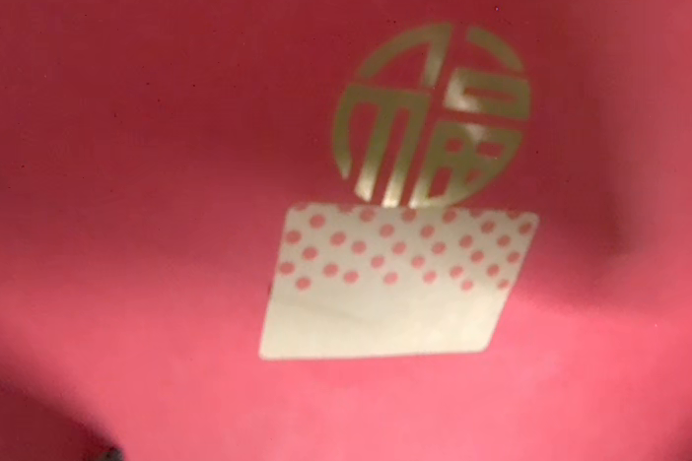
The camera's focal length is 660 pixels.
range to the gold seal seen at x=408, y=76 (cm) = 7.5
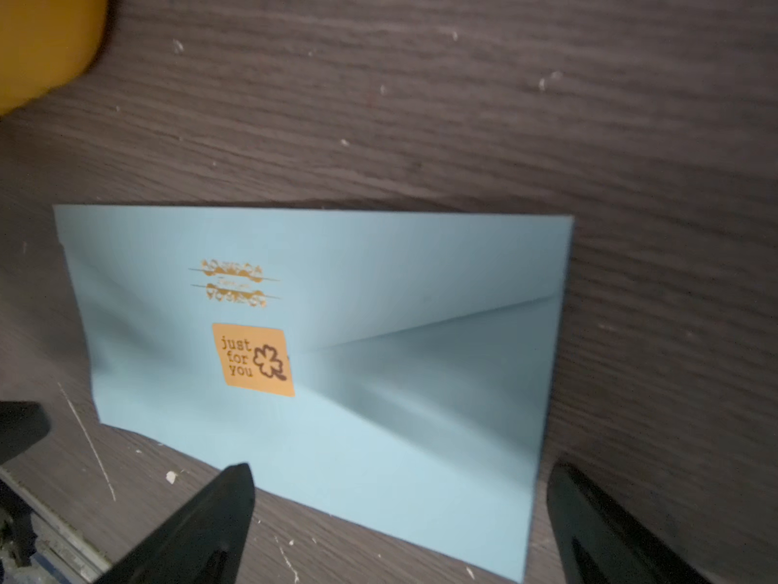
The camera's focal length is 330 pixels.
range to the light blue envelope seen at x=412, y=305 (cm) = 9.8
